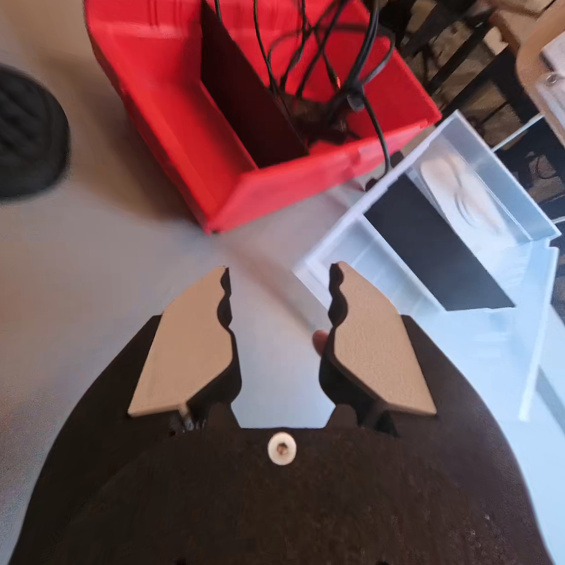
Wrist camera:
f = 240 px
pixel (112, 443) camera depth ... 5.4 cm.
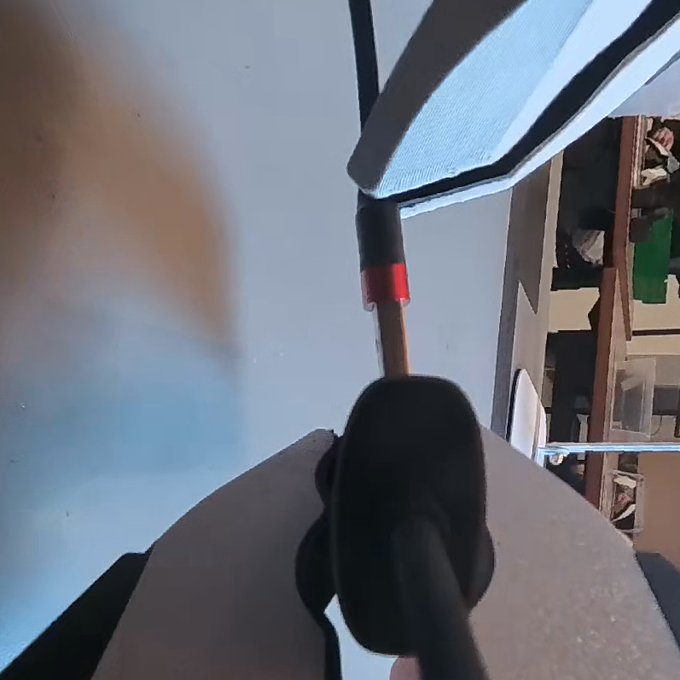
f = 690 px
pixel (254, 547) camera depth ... 9.3 cm.
